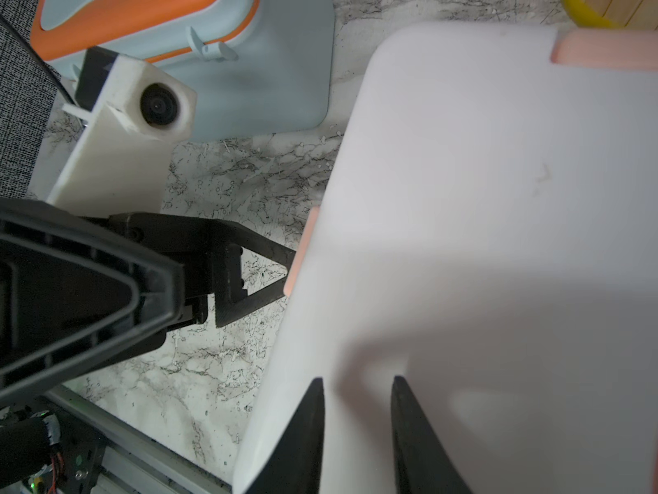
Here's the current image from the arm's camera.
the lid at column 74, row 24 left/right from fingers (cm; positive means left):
20.2
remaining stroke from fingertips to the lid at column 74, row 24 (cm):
17.1
